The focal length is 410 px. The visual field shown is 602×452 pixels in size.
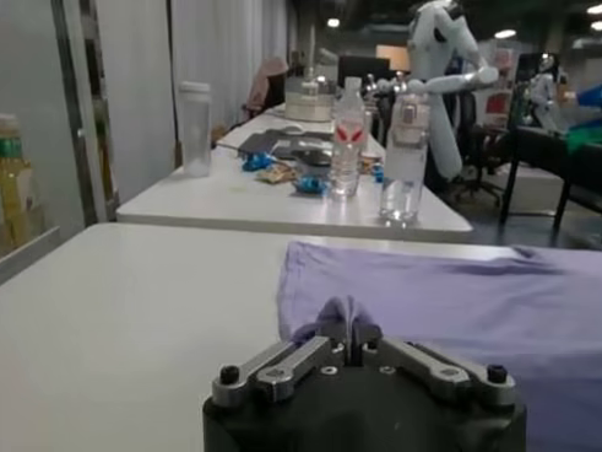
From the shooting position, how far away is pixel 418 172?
0.654 m

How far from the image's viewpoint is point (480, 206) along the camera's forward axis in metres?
3.591

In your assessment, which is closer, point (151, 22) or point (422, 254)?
point (422, 254)

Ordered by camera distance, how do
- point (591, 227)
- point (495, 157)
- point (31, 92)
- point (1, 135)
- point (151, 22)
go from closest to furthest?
point (1, 135) → point (31, 92) → point (151, 22) → point (591, 227) → point (495, 157)

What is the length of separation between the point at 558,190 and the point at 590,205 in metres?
1.452

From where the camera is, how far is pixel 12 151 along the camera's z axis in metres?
0.627

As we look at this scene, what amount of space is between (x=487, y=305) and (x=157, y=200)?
1.820 feet

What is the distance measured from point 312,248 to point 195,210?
0.240m

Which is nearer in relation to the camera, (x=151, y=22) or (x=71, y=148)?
(x=71, y=148)

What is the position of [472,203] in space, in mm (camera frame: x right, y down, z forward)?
(1600, -210, 3664)

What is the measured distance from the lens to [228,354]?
33.4 cm

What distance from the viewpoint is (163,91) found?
2745 millimetres

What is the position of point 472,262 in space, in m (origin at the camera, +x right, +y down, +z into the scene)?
(0.222, 0.047, 0.508)

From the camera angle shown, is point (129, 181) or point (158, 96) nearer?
point (129, 181)

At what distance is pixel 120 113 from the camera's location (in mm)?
2197

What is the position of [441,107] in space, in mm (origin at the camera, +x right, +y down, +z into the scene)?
(750, -626, 2105)

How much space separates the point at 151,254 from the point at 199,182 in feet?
1.240

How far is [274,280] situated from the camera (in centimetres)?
45.5

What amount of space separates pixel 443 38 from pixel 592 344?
2.007 metres

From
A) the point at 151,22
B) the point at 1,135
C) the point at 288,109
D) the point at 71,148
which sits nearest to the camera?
the point at 1,135

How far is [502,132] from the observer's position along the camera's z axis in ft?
11.785

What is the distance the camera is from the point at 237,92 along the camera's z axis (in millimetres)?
4843

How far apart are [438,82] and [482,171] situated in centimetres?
228.4
